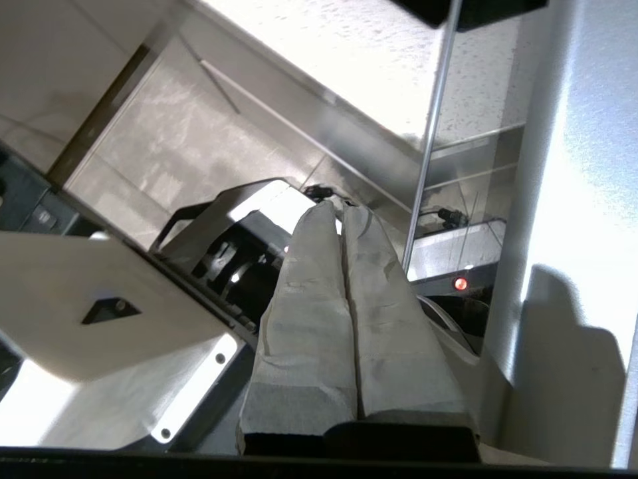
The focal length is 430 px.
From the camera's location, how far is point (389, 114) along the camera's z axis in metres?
0.387

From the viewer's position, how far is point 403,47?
15.09 inches

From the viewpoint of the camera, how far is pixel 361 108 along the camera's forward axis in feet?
1.279

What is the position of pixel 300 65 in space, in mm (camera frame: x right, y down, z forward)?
(-18, -160, 394)

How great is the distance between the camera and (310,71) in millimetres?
393

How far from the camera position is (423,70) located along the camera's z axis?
15.04 inches

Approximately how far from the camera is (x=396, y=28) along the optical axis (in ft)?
1.261

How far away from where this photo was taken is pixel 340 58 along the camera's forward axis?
389 millimetres

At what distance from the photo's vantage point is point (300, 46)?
394 millimetres

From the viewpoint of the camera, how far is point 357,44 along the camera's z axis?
1.273 ft
